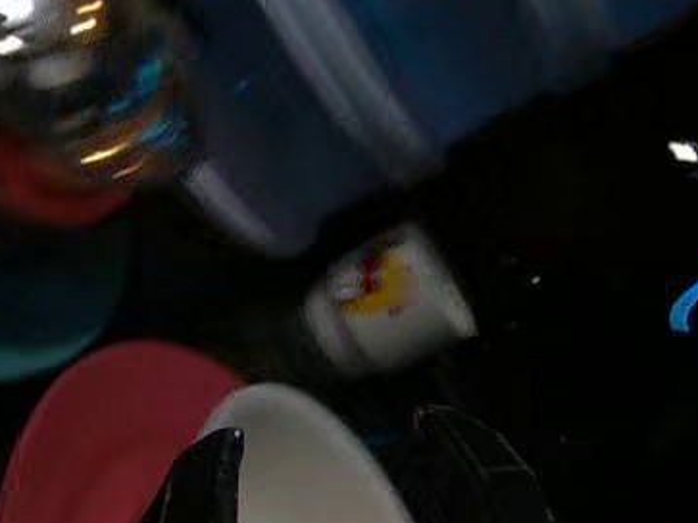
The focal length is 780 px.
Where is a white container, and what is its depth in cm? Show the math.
Pixel: (387, 306)
Opposite edges: (315, 341), (451, 273)
Size in the image = √((451 - 315)² + (341 - 273)²) = 152 px
Actual size ≈ 9.4 cm
Depth = focal length × actual size / size in the image = 780 × 9.4 / 152 = 48.2 cm
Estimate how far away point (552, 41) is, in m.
0.381
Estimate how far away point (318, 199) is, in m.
0.448
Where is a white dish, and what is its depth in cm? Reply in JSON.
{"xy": [345, 498], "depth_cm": 27.3}
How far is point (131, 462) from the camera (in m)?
0.247
